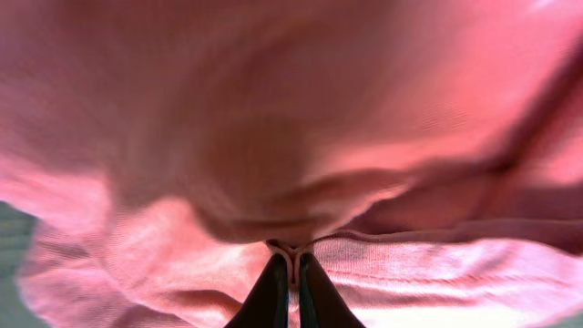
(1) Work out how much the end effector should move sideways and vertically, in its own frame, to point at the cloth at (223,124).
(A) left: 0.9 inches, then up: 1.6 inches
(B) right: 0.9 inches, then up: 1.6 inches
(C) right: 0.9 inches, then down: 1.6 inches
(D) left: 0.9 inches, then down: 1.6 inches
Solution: (A)
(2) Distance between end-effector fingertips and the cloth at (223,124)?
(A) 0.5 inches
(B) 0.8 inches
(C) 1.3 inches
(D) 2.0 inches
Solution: (D)
